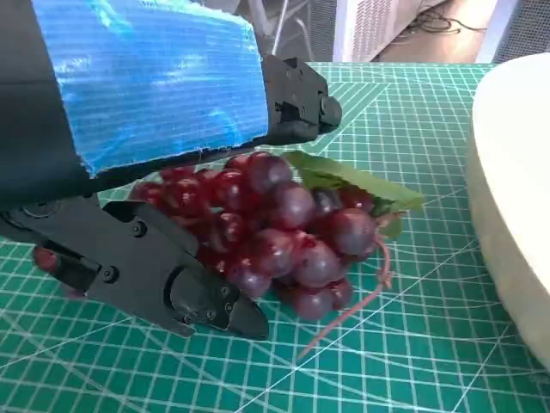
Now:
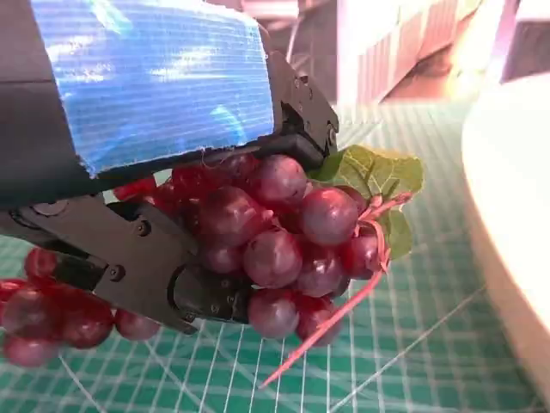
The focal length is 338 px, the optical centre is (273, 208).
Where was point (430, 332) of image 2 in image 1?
[426, 277]
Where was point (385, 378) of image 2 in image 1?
[388, 313]
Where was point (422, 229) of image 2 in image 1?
[423, 189]
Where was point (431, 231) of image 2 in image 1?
[431, 192]
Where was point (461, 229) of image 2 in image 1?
[457, 191]
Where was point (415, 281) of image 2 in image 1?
[415, 235]
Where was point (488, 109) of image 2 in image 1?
[498, 82]
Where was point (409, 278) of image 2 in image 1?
[410, 232]
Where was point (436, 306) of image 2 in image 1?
[432, 257]
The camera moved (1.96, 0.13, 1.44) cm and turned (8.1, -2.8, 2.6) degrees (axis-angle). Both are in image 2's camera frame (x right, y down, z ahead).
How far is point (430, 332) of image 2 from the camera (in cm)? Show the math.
In image 1: (426, 277)
Lens distortion: small
With the camera's turn undone = (426, 277) rotated by (-8.1, 2.8, -2.6) degrees = (457, 323)
Disparity in x = 457 - 430 = 27 px
Pixels from centre = 457 - 273 = 184 px
Depth = (focal length * move right - pixels from centre * move ahead) / disparity = (338 * 1.96 - 184 * 1.44) / 27 = (662.48 - 264.96) / 27 = 397.52 / 27 = 14.7 cm
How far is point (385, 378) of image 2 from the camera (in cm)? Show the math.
In image 1: (388, 313)
Lens distortion: small
With the camera's turn undone = (388, 313) rotated by (-8.1, 2.8, -2.6) degrees = (420, 365)
Disparity in x = 420 - 385 = 35 px
Pixels from centre = 420 - 273 = 147 px
Depth = (focal length * move right - pixels from centre * move ahead) / disparity = (338 * 1.96 - 147 * 1.44) / 35 = (662.48 - 211.68) / 35 = 450.8 / 35 = 12.9 cm
